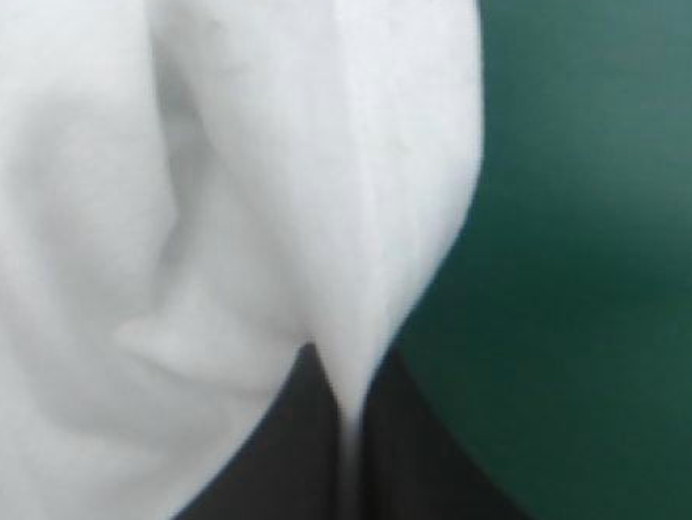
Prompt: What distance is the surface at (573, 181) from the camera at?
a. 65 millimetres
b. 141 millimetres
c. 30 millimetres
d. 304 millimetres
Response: b.

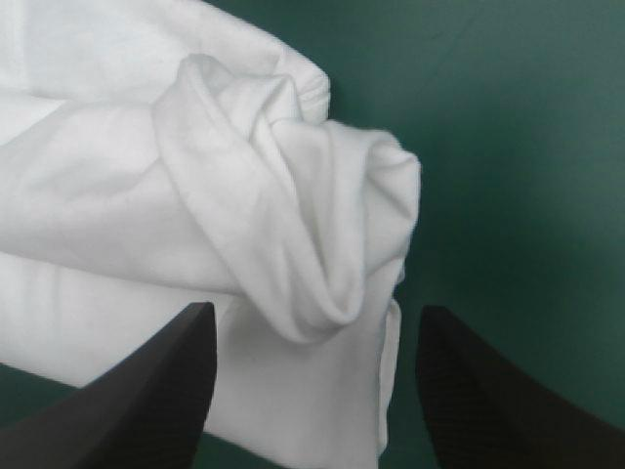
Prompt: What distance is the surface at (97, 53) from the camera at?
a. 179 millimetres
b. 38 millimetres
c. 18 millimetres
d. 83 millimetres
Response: a.

